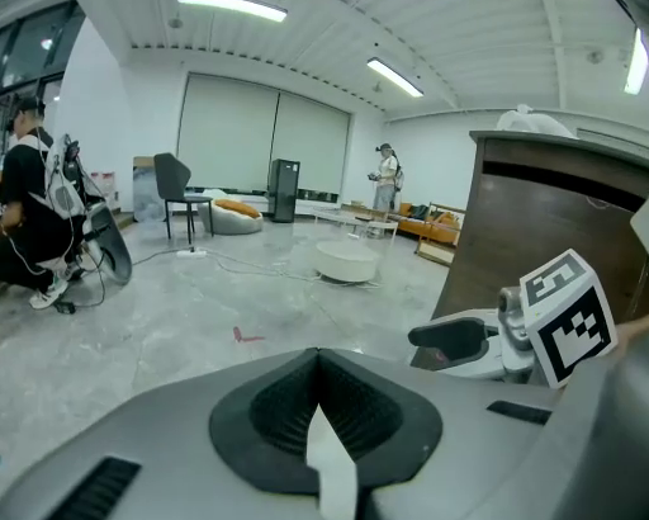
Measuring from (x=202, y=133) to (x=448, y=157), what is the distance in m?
4.741

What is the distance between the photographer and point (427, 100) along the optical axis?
3.100 meters

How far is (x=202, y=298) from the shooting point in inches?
34.93

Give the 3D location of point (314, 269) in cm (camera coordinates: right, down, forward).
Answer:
(-7.4, 7.4, 149.4)

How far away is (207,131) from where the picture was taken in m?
2.735

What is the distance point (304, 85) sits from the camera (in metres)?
3.090

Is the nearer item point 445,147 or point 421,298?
point 421,298

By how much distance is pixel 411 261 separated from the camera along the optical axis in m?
2.126

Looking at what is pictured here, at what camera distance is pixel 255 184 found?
3.609m

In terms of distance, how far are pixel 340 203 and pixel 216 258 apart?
12.593 feet

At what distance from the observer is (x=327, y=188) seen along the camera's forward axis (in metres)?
4.484

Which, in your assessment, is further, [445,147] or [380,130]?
[380,130]

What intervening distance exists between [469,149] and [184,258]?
15.363ft

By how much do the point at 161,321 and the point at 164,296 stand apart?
0.231 metres

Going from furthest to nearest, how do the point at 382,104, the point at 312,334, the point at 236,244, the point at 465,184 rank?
the point at 382,104 → the point at 465,184 → the point at 236,244 → the point at 312,334

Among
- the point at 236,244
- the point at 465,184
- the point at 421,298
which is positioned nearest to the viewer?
the point at 421,298

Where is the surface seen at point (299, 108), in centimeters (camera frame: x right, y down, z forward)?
(-49.3, -320.5, 341.1)

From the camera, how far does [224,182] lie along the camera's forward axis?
3.267 metres

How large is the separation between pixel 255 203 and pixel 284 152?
49.39 inches

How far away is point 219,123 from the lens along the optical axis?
9.169 feet

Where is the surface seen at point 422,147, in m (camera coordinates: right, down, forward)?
(2.205, -2.484, 3.681)

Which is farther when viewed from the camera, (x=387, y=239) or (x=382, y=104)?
(x=382, y=104)

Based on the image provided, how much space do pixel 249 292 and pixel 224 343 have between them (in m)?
0.401
